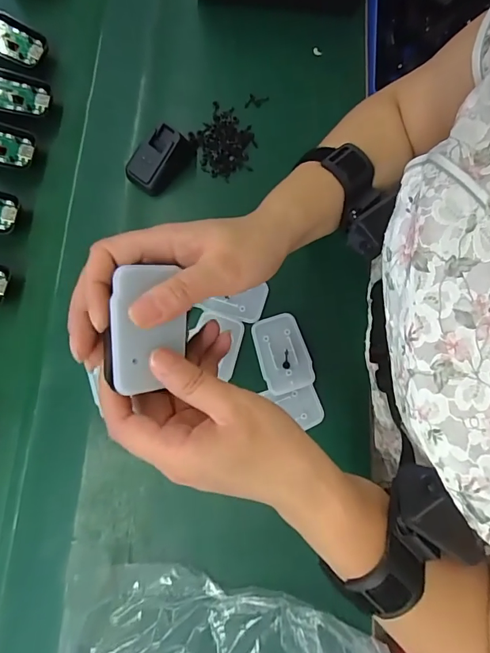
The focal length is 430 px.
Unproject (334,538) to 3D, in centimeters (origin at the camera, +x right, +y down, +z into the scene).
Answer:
(5.1, 11.2, 24.6)

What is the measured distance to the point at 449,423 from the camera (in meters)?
0.224

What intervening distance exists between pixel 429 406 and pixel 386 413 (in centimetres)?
15.2

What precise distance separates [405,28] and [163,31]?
0.345 m

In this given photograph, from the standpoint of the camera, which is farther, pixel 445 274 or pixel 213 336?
pixel 213 336

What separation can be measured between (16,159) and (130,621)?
41.7 centimetres

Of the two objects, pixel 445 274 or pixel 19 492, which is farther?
pixel 19 492

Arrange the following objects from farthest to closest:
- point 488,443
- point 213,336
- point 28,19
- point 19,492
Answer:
point 28,19, point 19,492, point 213,336, point 488,443

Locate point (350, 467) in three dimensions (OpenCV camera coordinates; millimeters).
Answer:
(115, 141, 461)

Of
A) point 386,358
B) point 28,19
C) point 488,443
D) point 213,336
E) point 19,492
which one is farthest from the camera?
point 28,19

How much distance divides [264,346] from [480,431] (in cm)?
21.3

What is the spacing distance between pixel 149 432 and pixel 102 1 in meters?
0.558

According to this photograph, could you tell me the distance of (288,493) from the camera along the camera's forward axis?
9.23 inches

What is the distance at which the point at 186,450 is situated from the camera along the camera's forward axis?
0.230 m

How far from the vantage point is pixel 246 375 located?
1.325 ft

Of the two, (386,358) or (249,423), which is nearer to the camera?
(249,423)

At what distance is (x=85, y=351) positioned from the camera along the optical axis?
0.255m

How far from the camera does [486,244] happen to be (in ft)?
0.709

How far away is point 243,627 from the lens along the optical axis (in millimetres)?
372

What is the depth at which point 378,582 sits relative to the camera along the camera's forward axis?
0.249 meters

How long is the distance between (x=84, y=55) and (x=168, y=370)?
1.642ft

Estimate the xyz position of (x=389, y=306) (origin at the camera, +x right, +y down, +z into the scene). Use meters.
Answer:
(0.100, -0.016, 0.283)

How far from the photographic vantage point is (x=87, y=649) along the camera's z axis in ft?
1.198
